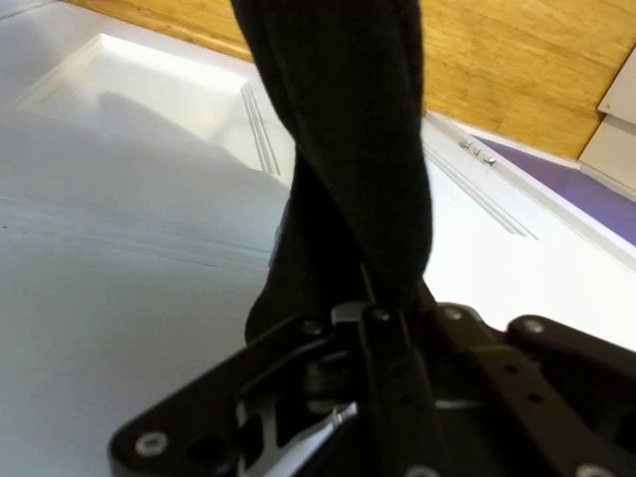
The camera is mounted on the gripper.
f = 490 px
Q: From where this photo was taken, how far away is the spot at pixel column 235, row 161, in centimeters? Number only.
A: 57.0
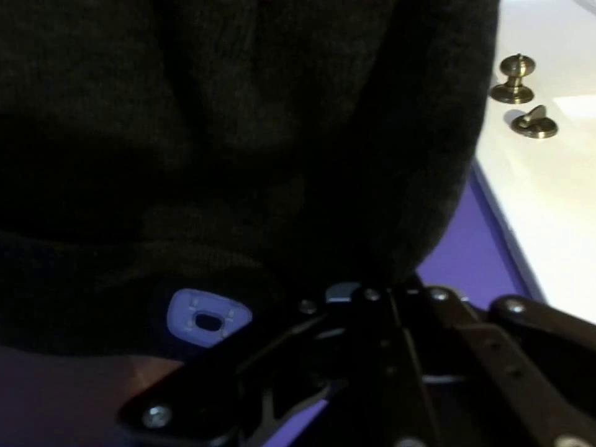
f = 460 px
Q: From where this photo was taken, how far away is the spot at pixel column 2, row 409, in centimeters? Number only.
A: 29.8
